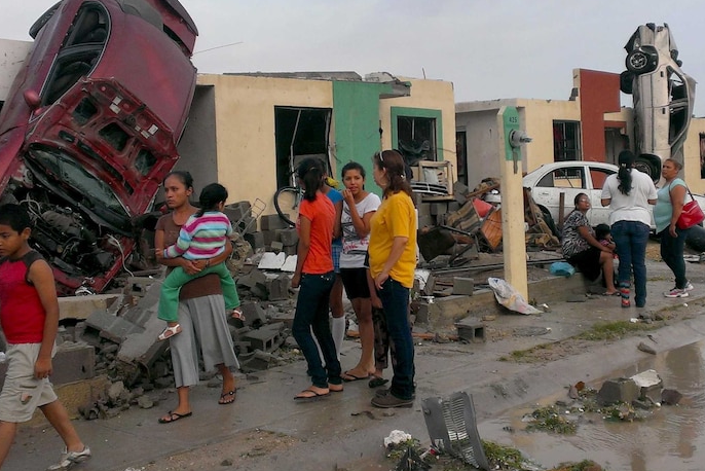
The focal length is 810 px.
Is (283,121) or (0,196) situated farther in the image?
(283,121)

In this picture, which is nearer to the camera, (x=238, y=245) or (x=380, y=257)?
(x=380, y=257)

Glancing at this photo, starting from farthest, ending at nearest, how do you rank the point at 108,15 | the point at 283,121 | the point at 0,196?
the point at 283,121 > the point at 108,15 > the point at 0,196

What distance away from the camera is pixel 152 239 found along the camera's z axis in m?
11.3

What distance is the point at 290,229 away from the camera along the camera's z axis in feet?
44.3

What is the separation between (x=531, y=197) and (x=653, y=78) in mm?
8423

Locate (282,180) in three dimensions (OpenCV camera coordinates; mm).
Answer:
(-1322, -1034, 15251)

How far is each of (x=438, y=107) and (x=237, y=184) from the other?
5485 millimetres

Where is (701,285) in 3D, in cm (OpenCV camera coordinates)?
(485, 69, 1120)

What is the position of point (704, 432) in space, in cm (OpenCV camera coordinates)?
(227, 127, 522)

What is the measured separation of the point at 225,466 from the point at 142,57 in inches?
256

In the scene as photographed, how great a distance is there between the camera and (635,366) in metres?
7.30

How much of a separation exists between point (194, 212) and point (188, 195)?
12 centimetres

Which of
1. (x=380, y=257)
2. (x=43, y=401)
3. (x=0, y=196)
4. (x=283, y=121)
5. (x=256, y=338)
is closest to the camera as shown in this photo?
(x=43, y=401)

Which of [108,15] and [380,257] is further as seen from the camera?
[108,15]

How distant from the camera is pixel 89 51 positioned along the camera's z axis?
9.90 meters

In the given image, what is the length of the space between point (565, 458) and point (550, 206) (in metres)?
11.9

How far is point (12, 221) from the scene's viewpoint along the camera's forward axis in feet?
13.7

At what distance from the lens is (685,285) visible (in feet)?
33.3

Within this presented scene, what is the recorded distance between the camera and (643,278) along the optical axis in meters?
9.30

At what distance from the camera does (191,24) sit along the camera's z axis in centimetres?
1280

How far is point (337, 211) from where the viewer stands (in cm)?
608

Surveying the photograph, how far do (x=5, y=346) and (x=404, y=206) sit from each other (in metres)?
2.90
